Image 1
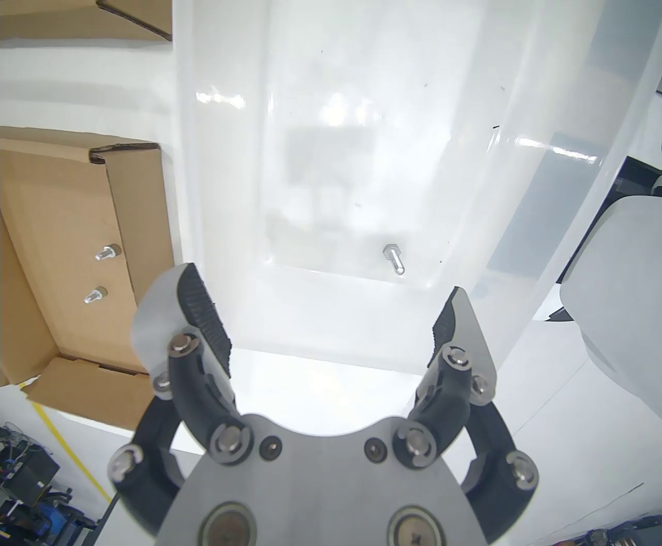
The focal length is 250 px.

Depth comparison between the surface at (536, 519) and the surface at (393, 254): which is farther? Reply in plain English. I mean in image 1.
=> The surface at (536, 519) is further away.
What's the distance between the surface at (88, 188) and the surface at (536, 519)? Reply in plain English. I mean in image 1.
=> Straight line: 3980 mm.
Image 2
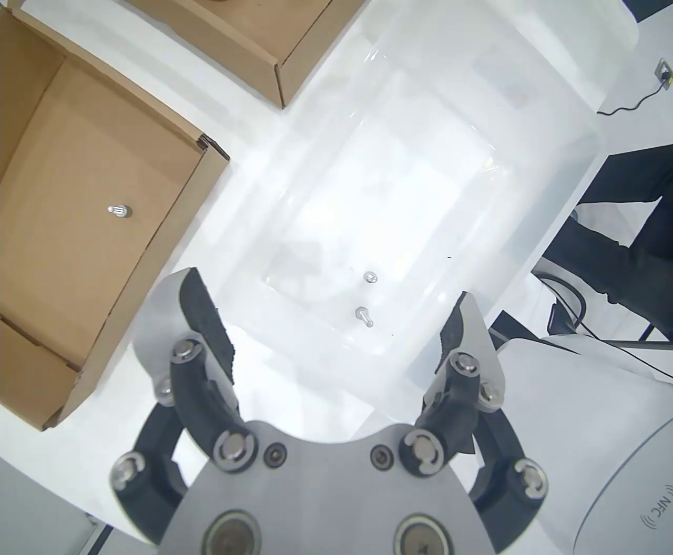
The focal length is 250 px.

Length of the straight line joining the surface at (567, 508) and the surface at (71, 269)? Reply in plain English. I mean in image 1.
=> Best guess: 3974 mm.
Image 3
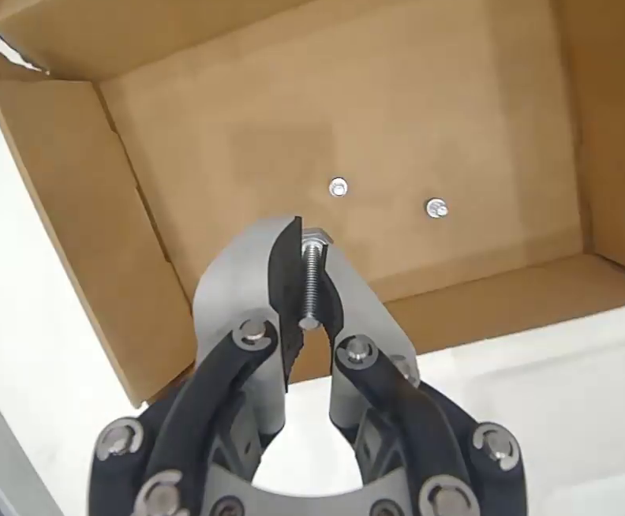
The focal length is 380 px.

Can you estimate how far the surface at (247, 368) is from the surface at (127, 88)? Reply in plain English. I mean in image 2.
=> They're about 279 mm apart.
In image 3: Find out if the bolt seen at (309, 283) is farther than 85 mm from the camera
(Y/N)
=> Y
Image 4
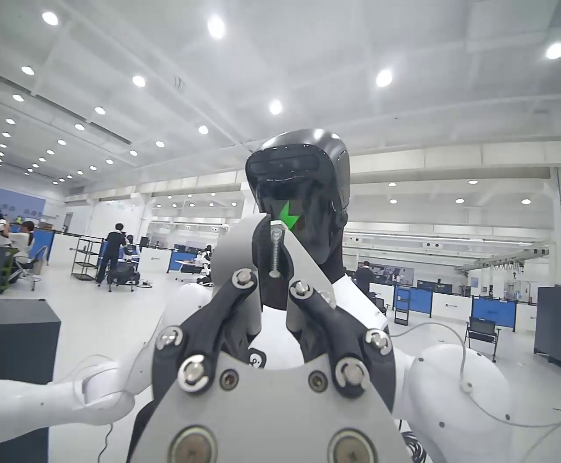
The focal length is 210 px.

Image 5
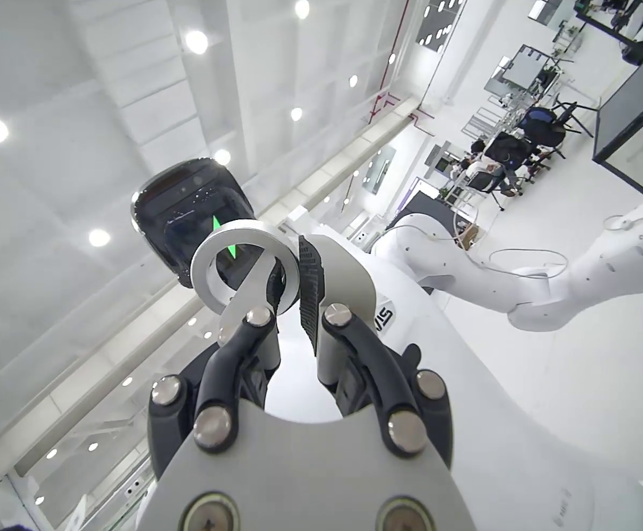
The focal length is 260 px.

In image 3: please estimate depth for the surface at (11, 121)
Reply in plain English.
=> About 188 mm.
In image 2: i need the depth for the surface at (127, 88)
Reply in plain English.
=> Its depth is about 175 mm.
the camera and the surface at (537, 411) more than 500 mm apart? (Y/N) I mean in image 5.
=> Y
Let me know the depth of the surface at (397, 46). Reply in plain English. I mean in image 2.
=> About 248 mm.
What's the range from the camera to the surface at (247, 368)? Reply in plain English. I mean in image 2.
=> 290 mm from the camera.
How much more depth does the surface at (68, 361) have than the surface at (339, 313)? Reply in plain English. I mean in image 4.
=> It's 1867 mm farther away.
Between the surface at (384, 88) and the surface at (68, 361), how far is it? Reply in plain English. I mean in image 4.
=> roughly 5990 mm
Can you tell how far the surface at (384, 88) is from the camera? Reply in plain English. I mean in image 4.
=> Approximately 3704 mm.
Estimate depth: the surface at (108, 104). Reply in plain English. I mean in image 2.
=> About 231 mm.
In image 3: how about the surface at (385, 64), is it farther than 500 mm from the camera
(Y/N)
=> N
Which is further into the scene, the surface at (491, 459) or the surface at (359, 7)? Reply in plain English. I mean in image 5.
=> The surface at (359, 7) is the farther one.
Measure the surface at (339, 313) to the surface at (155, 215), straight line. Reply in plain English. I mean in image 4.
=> Close to 8230 mm.
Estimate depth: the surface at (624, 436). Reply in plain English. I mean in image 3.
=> It's roughly 294 mm from the lens.
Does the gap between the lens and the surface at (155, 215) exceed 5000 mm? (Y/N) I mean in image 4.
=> Y
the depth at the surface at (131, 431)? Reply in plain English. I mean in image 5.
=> 4796 mm from the camera.
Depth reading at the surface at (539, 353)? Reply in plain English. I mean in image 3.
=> The surface at (539, 353) sits about 279 mm away.
